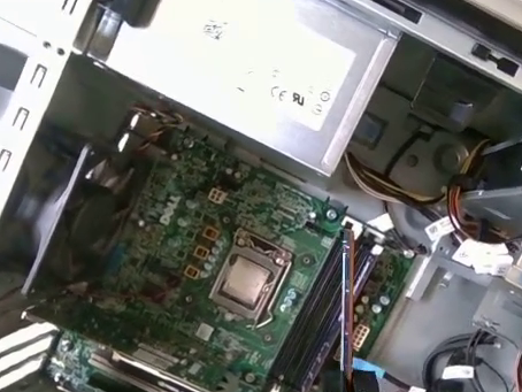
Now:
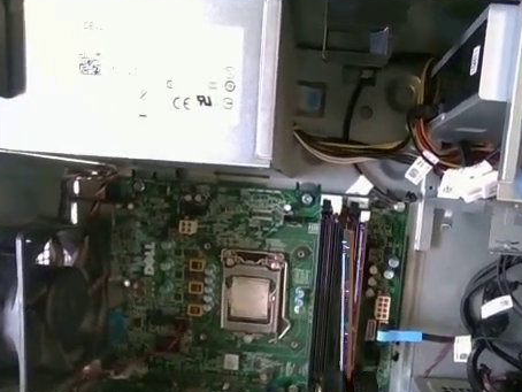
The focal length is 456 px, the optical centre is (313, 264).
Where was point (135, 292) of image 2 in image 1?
[144, 234]
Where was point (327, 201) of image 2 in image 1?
[348, 223]
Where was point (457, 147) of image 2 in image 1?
[477, 223]
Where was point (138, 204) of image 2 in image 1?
[181, 157]
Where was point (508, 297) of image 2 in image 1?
[471, 368]
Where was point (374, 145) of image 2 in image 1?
[407, 192]
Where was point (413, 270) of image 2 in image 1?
[397, 313]
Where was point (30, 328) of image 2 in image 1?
[58, 229]
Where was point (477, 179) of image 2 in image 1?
[492, 257]
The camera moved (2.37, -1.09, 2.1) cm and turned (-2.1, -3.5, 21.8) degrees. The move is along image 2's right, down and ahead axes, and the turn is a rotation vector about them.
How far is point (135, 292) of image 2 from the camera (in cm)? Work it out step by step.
Same point in image 1: (144, 234)
Lens distortion: small
With the camera's turn undone = (144, 234) rotated by (2.1, 3.5, -21.8) degrees = (172, 277)
Shift in x = 172 - 135 = 37 px
Pixels from centre = 172 - 313 = -141 px
Depth = (focal length * move right - pixels from centre * move ahead) / shift = (456 * 2.37 - (-141) * 2.1) / 37 = (1080.72 - (-296.1)) / 37 = 1376.82 / 37 = 37.2 cm
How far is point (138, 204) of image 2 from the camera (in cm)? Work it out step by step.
Same point in image 1: (181, 157)
Lens distortion: small
With the camera's turn undone = (181, 157) rotated by (2.1, 3.5, -21.8) degrees = (176, 193)
Shift in x = 176 - 138 = 38 px
Pixels from centre = 176 - 313 = -137 px
Depth = (focal length * move right - pixels from centre * move ahead) / shift = (456 * 2.37 - (-137) * 2.1) / 38 = (1080.72 - (-287.7)) / 38 = 1368.42 / 38 = 36.0 cm
